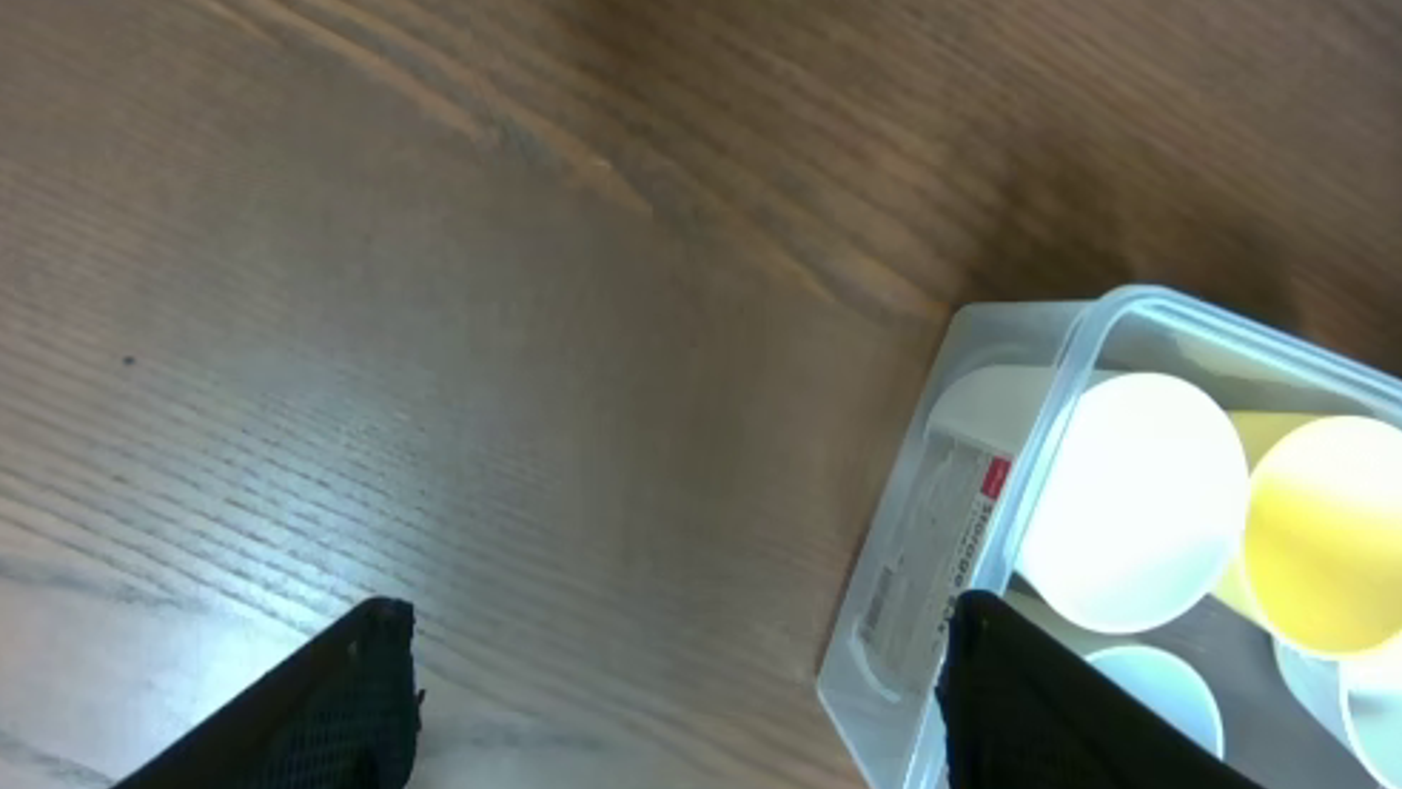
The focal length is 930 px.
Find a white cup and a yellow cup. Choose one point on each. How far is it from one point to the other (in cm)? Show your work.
White cup: at (1129, 542), depth ≈ 27.4 cm
Yellow cup: at (1332, 573), depth ≈ 29.7 cm
Gap in the image plane ≈ 8.0 cm
Depth gap = 29.7 - 27.4 = 2.3 cm
Straight-line distance = sqrt(gap in the image plane^2 + depth gap^2) = sqrt(8.0^2 + 2.3^2) = 8.3 cm
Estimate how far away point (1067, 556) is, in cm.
26.9
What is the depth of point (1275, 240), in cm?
37.6
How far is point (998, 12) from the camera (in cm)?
34.5
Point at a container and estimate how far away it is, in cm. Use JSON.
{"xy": [958, 499], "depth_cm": 28.7}
